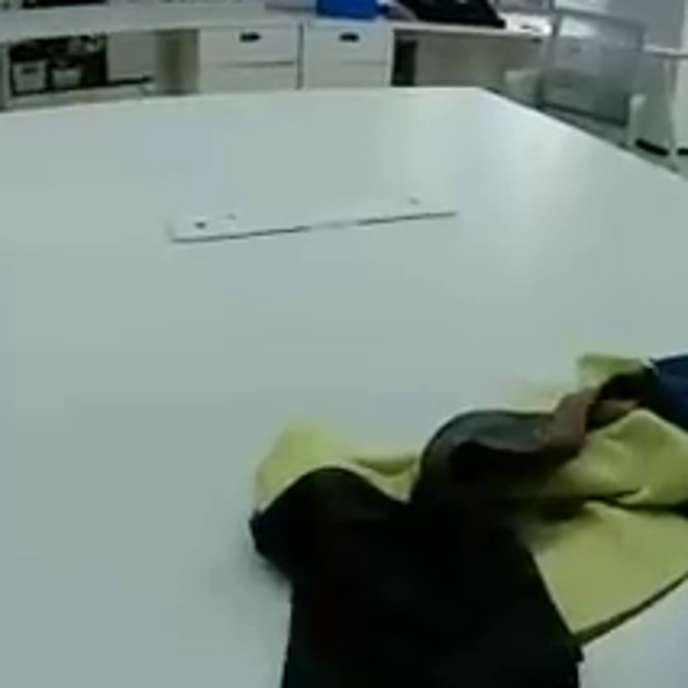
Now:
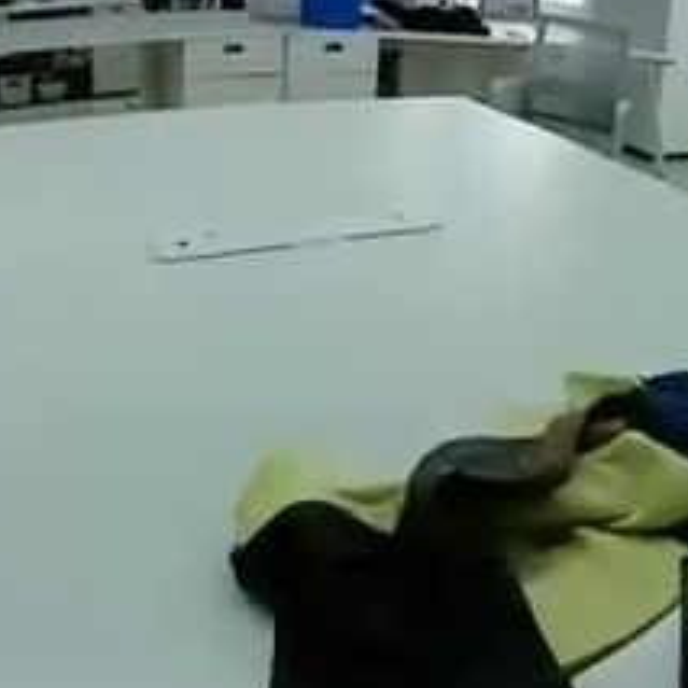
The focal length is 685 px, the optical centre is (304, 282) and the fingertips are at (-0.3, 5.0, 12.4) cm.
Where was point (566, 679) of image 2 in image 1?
[576, 646]
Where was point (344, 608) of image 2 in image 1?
[361, 576]
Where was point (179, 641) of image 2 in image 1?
[195, 610]
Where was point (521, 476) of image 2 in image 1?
[534, 447]
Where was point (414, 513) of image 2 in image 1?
[428, 482]
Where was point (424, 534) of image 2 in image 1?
[439, 502]
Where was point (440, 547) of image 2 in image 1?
[455, 516]
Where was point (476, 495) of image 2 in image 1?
[490, 466]
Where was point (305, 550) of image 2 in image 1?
[323, 516]
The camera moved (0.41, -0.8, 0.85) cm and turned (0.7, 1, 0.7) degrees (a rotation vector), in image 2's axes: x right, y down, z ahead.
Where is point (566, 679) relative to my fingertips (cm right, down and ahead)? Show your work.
In image 1: (576, 646)
Lens distortion: too large to triangulate
Depth ≈ 23.2 cm
Right of the camera ≈ 10.8 cm
Down from the camera ≈ 16.4 cm
Offset = (right, down, depth) - fingertips = (10.8, 16.4, 23.2) - (-0.3, 5.0, 12.4) = (11.1, 11.4, 10.8) cm
Between the fingers? no
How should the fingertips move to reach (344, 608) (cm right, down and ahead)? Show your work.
In image 1: (361, 576)
Lens distortion: too large to triangulate
Depth ≈ 25.4 cm
Right of the camera ≈ 1.6 cm
Down from the camera ≈ 13.2 cm
Offset = (right, down, depth) - fingertips = (1.6, 13.2, 25.4) - (-0.3, 5.0, 12.4) = (1.9, 8.2, 13.0) cm
Between the fingers? no
